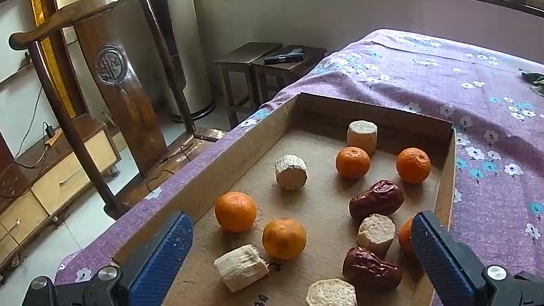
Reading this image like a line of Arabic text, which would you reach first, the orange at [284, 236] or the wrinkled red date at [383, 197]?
the wrinkled red date
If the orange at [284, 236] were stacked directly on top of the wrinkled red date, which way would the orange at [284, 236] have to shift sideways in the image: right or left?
right
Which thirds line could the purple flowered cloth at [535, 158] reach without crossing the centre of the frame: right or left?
right
